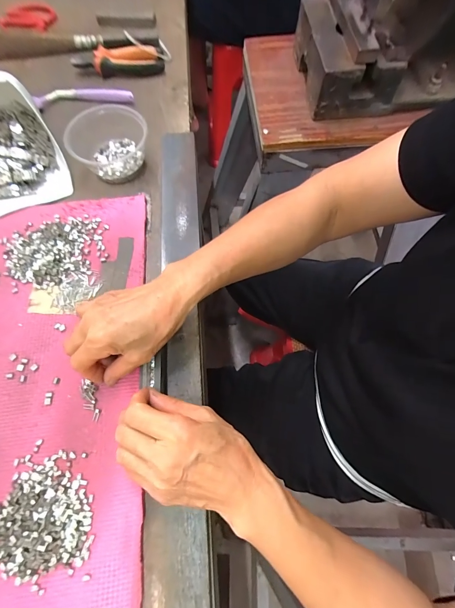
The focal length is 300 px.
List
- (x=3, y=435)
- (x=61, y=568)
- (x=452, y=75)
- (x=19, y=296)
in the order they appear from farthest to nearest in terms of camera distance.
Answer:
(x=452, y=75)
(x=19, y=296)
(x=3, y=435)
(x=61, y=568)

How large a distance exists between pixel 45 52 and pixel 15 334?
1.754 ft

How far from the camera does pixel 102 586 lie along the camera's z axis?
253 millimetres

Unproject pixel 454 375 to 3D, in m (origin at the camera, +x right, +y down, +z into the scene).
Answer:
(0.164, 0.051, 0.213)

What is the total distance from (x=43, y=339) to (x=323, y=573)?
0.34 metres

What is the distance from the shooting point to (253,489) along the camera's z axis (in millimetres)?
236

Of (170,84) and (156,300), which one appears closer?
(156,300)

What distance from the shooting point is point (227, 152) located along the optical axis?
0.84 meters

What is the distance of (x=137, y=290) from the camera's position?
10.89 inches

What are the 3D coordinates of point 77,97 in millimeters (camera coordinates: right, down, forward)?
(-244, -336, 482)

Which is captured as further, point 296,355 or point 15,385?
point 296,355

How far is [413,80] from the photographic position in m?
0.51

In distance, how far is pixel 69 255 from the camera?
0.36m

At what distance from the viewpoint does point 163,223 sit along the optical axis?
1.300 ft

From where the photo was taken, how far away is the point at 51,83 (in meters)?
0.54

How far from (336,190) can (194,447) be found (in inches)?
10.76

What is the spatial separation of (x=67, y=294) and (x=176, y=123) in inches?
12.71

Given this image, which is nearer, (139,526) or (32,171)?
(139,526)

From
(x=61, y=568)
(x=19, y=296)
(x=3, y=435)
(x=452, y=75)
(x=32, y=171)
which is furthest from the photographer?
(x=452, y=75)

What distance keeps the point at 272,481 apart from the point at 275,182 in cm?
51.6

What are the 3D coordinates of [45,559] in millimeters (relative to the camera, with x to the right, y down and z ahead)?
(-157, 220, 254)

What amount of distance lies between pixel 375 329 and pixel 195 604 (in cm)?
30.5

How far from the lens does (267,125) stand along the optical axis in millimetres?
515
